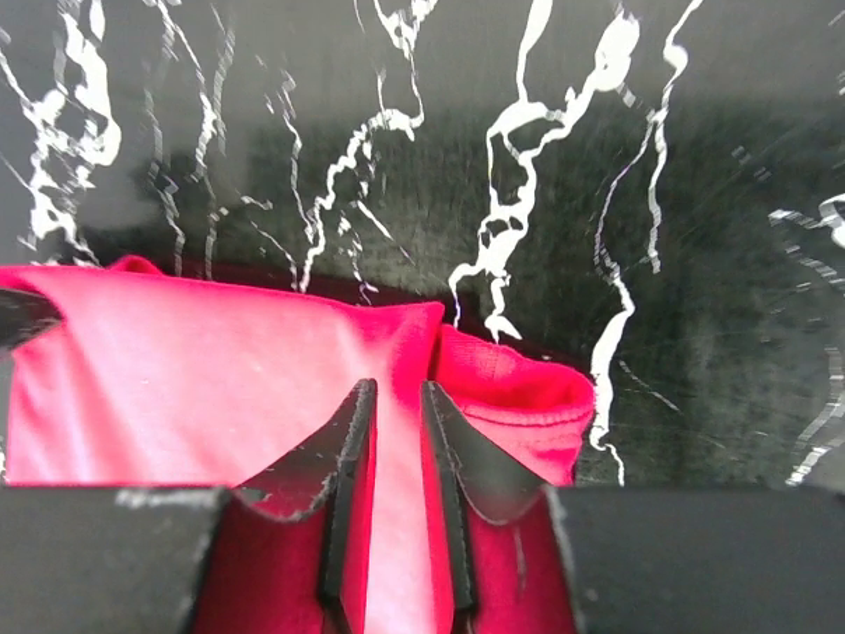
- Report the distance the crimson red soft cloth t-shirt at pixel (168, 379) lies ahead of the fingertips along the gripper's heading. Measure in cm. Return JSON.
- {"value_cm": 4.0}
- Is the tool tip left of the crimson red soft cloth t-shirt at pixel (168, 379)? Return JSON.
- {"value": false}
